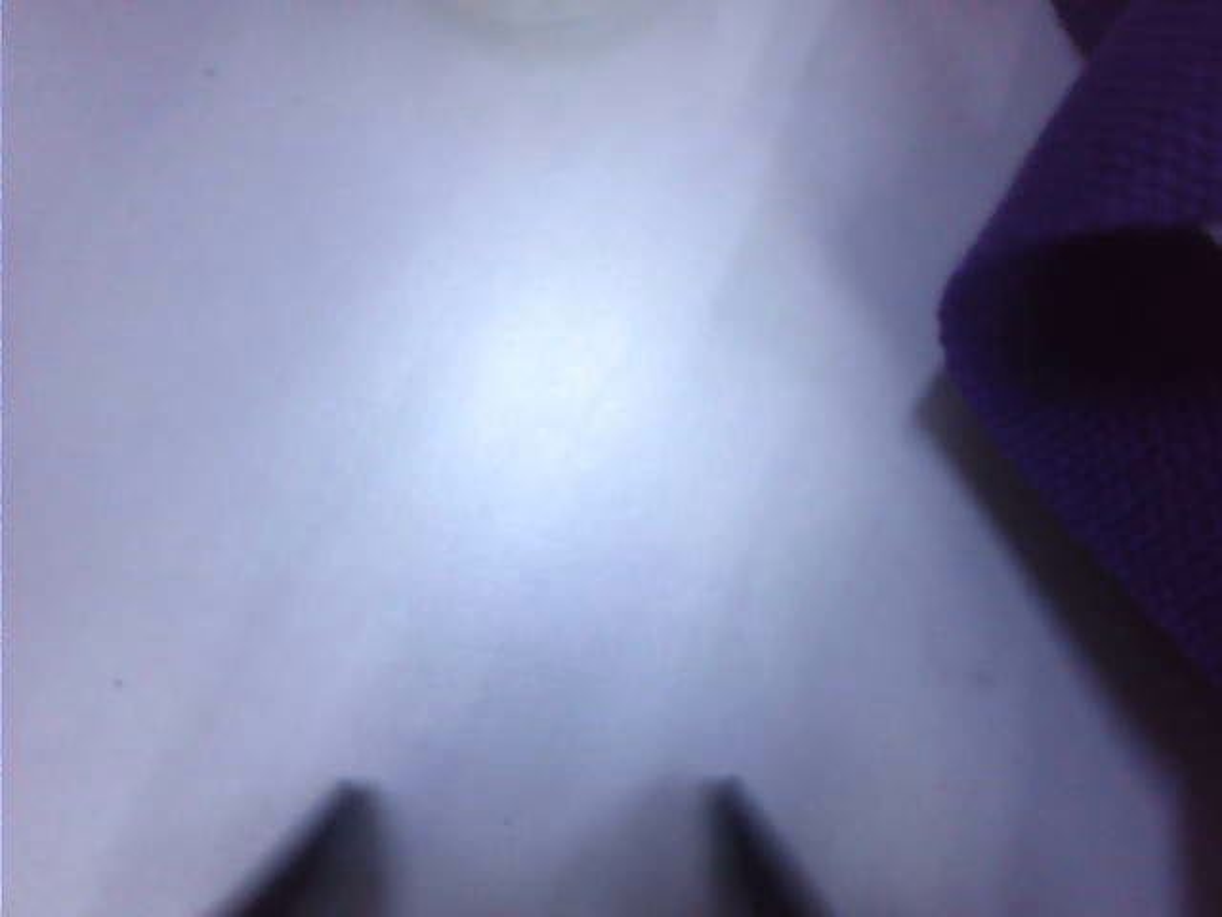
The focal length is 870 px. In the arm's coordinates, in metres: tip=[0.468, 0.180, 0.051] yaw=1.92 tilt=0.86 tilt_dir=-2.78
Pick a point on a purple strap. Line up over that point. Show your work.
Purple strap: pixel (1117, 344)
Spot straight below the gripper: (550, 787)
Error right in the image ~ 0.061 m
Error up in the image ~ 0.047 m
Image right, in the arm's axes = (cos(yaw), sin(yaw)) = (cos(1.92), sin(1.92)) = (-0.342, 0.940)
Image up, in the arm's axes = (-sin(yaw), cos(yaw)) = (-0.940, -0.342)
Move = error right * image right + error up * image up = 0.061 * (-0.342, 0.940) + 0.047 * (-0.940, -0.342) = (-0.065, 0.041) m
Target = tip + move = (0.468, 0.180) + (-0.065, 0.041) = (0.403, 0.221) m
Length of the move = sqrt((-0.065)**2 + 0.041**2) = 0.077 m
Lined up to begin with (within 0.02 m)? 0.077 >= 0.02, so no
